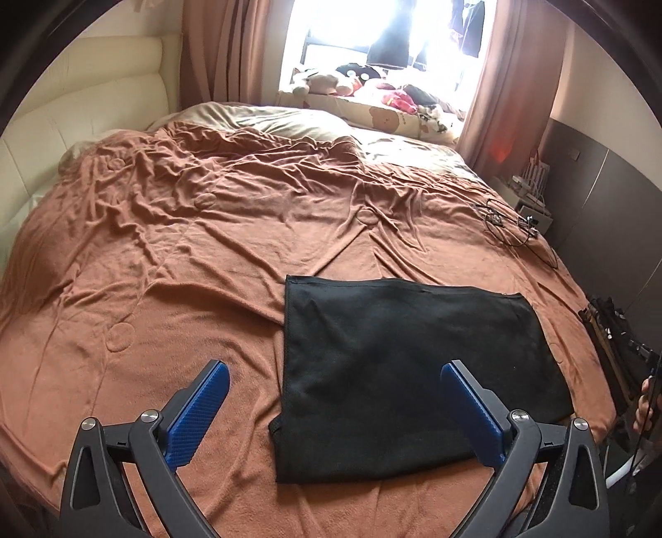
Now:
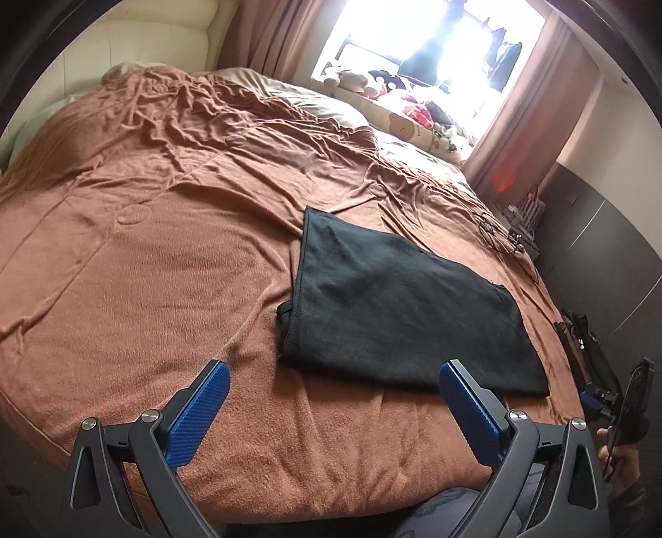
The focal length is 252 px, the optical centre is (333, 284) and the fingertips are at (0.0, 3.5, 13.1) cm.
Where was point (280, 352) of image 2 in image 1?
[277, 472]
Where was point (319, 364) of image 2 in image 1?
[314, 477]
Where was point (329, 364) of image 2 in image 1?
[324, 475]
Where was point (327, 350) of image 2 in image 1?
[320, 463]
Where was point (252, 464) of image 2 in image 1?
out of view
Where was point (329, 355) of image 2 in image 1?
[322, 467]
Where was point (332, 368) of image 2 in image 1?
[327, 477]
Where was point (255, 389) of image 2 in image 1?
[262, 503]
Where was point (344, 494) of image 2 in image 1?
out of view
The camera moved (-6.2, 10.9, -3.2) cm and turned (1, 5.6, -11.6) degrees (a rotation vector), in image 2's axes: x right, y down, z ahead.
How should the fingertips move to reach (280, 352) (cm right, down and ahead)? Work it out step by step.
Same point in image 1: (277, 472)
Lens distortion: too large to triangulate
Depth by eye ~ 21.8 cm
Right of the camera ~ -4.8 cm
Down from the camera ~ 6.2 cm
Offset = (right, down, depth) - fingertips = (-4.8, 6.2, 21.8) - (0.0, 3.5, 13.1) = (-4.8, 2.7, 8.7) cm
Between the fingers? no
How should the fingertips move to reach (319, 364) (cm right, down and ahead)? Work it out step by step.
Same point in image 1: (314, 477)
Lens distortion: too large to triangulate
Depth by eye ~ 21.6 cm
Right of the camera ~ -1.2 cm
Down from the camera ~ 7.1 cm
Offset = (right, down, depth) - fingertips = (-1.2, 7.1, 21.6) - (0.0, 3.5, 13.1) = (-1.2, 3.6, 8.5) cm
Between the fingers? no
